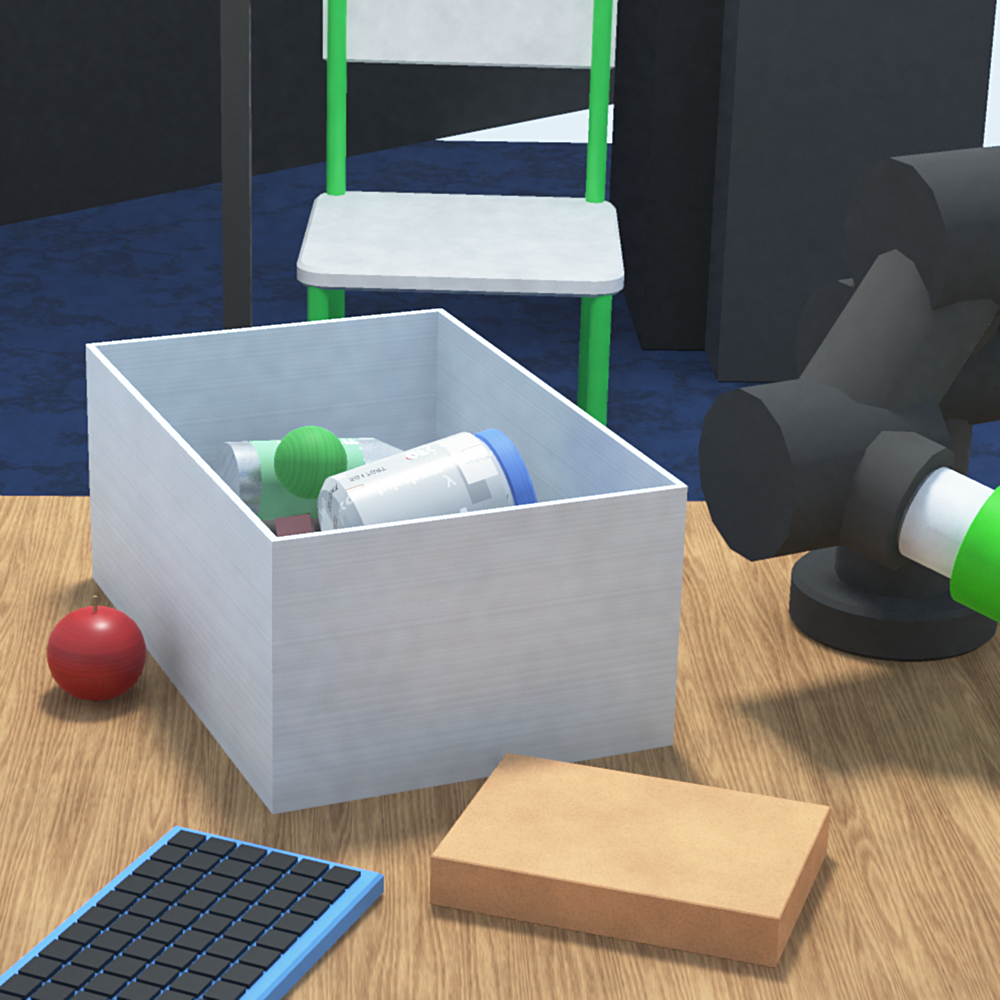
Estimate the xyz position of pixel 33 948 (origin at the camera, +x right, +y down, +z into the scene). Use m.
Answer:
(-0.240, 0.230, 1.400)

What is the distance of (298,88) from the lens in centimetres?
595.5

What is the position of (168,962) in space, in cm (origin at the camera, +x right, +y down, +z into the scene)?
(-16.9, 23.5, 138.5)

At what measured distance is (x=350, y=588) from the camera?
60.84 inches

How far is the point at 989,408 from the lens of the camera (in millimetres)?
1784

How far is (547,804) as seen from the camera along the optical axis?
5.021 ft

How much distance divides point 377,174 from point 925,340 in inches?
172.32

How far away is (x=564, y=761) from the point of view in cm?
164.6

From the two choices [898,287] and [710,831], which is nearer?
[710,831]

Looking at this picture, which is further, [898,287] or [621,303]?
[621,303]

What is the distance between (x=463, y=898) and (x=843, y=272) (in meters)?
3.260

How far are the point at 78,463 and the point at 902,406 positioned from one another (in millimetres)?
2705

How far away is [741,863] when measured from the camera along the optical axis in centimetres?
147.2

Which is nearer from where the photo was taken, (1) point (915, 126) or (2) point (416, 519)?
(2) point (416, 519)

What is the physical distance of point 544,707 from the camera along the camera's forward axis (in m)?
1.627

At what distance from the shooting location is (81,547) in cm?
194.9

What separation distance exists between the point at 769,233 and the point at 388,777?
309.6 centimetres
